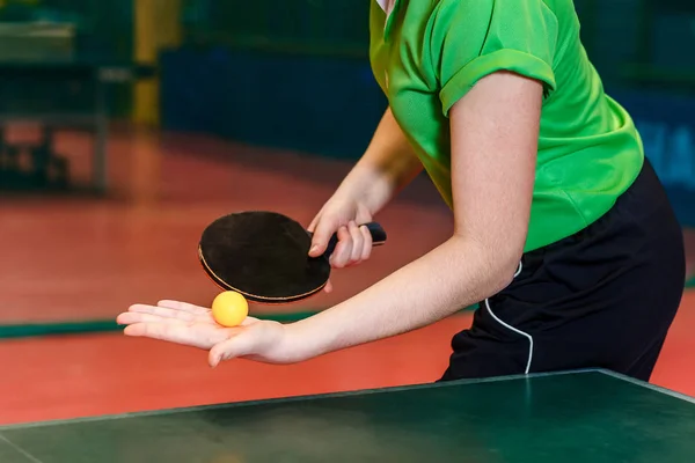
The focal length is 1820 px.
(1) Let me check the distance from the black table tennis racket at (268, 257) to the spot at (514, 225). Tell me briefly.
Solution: Straight line: 0.39 m.
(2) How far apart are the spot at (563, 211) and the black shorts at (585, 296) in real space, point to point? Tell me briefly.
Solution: Just about 0.11 m.
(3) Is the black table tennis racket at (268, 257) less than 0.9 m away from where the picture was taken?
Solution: no
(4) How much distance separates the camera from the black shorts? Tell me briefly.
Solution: The camera is 2.05 m from the black shorts.
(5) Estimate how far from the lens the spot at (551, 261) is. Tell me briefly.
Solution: Depth: 2.03 m.
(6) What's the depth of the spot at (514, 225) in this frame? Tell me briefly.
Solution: The spot at (514, 225) sits about 1.83 m away.
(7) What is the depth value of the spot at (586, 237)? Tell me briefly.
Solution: Looks like 2.03 m.
